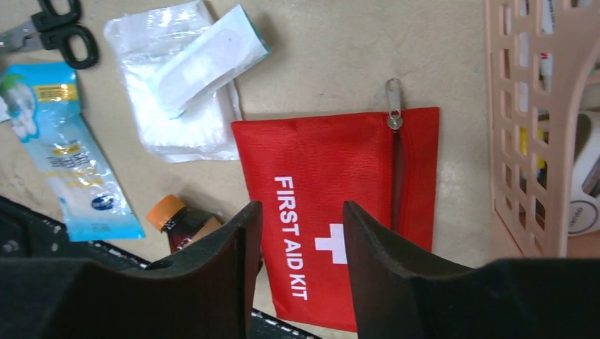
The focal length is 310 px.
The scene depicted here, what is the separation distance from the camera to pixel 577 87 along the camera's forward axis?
0.305ft

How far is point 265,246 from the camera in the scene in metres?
0.25

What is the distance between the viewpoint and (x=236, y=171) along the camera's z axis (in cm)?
24.8

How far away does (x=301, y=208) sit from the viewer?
8.91 inches

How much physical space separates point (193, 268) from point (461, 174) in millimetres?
189

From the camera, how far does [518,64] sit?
0.14 m

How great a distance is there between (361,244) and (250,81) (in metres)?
0.15

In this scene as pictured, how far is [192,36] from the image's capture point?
20.8 centimetres

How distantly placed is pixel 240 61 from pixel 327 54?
54 millimetres

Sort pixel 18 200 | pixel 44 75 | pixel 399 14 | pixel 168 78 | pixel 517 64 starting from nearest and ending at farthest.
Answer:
pixel 517 64 → pixel 399 14 → pixel 168 78 → pixel 44 75 → pixel 18 200

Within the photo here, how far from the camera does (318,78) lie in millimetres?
203

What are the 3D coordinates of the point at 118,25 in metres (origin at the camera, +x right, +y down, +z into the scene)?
(-0.137, -0.109, 0.221)

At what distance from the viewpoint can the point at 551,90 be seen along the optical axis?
4.26 inches

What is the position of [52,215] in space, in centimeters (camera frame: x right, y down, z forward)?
(-27.9, 4.5, 33.4)

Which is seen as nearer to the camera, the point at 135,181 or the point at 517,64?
the point at 517,64

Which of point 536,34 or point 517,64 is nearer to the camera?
point 536,34

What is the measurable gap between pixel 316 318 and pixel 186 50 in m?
0.24

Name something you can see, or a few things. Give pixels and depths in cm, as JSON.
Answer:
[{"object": "red pouch", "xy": [318, 162], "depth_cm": 20.9}]
